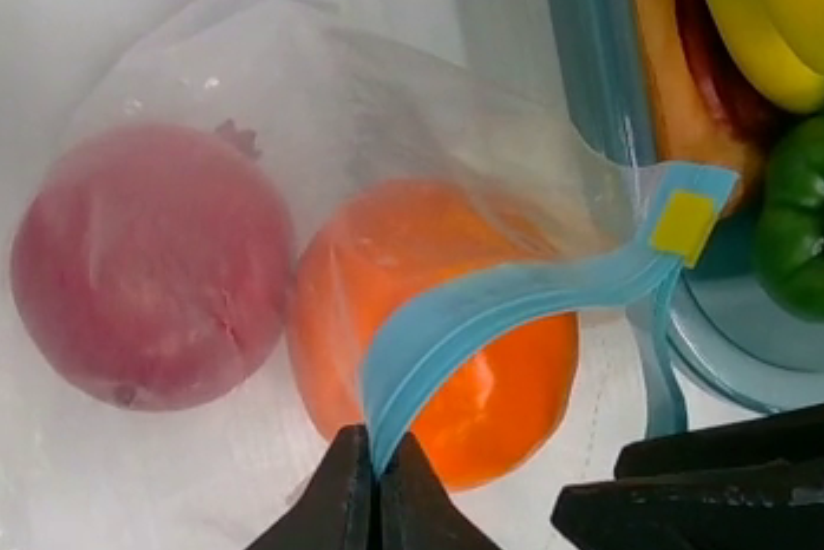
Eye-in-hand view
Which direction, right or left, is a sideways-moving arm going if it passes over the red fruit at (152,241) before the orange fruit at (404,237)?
Right.

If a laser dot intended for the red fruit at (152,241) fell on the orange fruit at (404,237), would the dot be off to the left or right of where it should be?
Right.

